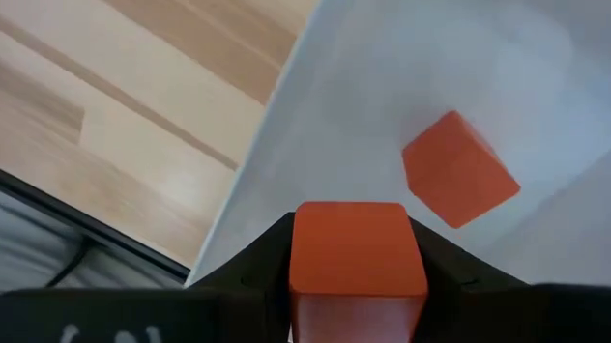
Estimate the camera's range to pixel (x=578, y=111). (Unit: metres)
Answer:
0.125 metres
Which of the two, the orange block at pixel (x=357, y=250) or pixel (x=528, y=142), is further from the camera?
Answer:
pixel (x=528, y=142)
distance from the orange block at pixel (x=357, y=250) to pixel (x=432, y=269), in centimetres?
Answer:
1.7 centimetres
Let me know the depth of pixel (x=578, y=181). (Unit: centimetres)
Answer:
14.0 centimetres
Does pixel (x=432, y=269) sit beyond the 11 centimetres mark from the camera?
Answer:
no
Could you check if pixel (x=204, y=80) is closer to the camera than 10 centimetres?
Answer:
no
